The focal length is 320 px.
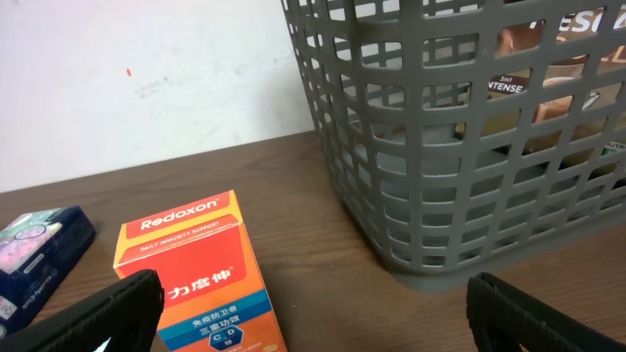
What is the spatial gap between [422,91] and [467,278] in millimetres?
199

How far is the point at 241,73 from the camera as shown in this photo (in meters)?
0.564

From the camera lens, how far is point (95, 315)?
6.8cm

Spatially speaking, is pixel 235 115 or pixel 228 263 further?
pixel 235 115

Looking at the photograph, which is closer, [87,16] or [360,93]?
[360,93]

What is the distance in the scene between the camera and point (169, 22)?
0.506m

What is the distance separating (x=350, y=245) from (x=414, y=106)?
212 mm

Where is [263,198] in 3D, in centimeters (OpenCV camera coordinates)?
(-7.4, 3.0, 45.4)

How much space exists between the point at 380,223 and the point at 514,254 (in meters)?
0.142

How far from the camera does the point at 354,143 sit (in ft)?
0.777

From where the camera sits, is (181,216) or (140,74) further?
(140,74)

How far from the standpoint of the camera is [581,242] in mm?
303

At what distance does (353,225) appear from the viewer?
1.233 feet

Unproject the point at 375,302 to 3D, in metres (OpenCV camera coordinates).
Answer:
(0.053, 0.112, 0.281)

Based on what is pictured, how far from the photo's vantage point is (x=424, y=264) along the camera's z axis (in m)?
0.256

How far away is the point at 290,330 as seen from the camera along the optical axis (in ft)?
0.885

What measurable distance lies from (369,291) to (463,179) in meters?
0.150

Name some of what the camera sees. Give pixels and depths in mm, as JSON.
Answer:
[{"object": "basket", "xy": [461, 147], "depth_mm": 178}]
